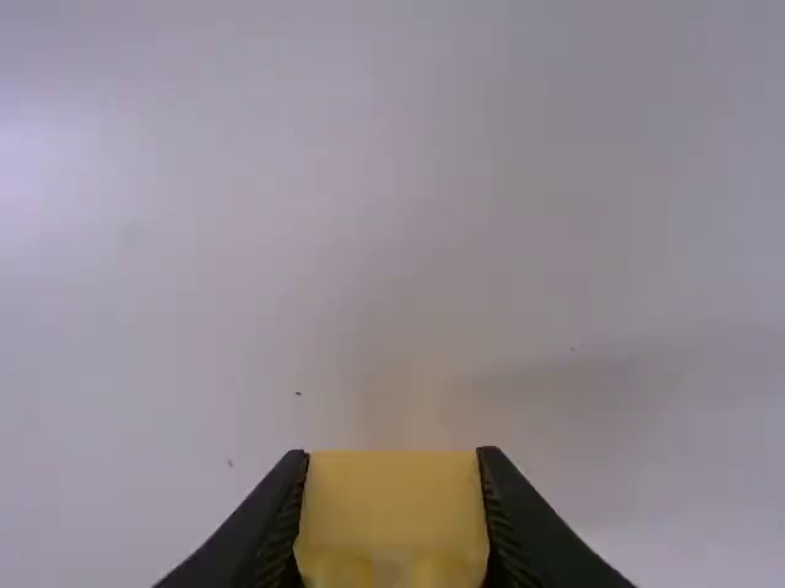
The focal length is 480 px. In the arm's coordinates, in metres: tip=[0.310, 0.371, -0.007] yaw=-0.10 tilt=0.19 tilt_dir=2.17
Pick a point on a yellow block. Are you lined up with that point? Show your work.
Yellow block: pixel (393, 501)
Where the gripper would land: (397, 475)
Gap right in the image ≈ 0.002 m
Gap up in the image ≈ 0.004 m
Image right, in the arm's axes = (cos(yaw), sin(yaw)) = (cos(-0.10), sin(-0.10)) = (0.995, -0.100)
Image up, in the arm's axes = (-sin(yaw), cos(yaw)) = (0.100, 0.995)
Move = gap right × image right + gap up × image up = 0.002 × (0.995, -0.100) + 0.004 × (0.100, 0.995) = (0.002, 0.004) m
New position = tip + move = (0.310, 0.371) + (0.002, 0.004) = (0.312, 0.375) m
Distance to move = √(0.002² + 0.004²) = 0.004 m
Lined up (within 0.02 m)? 0.004 < 0.02, so yes
